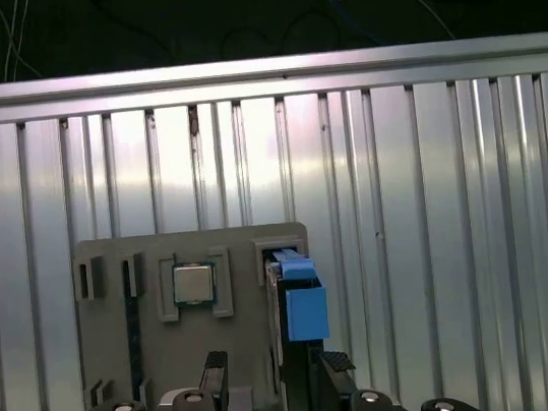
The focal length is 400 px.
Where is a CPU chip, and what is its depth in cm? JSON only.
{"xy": [194, 284], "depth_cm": 34.5}
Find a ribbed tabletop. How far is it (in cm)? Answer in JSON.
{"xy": [433, 219], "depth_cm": 36.8}
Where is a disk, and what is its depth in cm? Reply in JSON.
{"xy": [300, 304], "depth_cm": 20.6}
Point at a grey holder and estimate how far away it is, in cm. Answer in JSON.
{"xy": [109, 331], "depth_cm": 35.8}
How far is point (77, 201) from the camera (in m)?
0.369
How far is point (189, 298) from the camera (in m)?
0.345
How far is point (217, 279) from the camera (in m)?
0.350
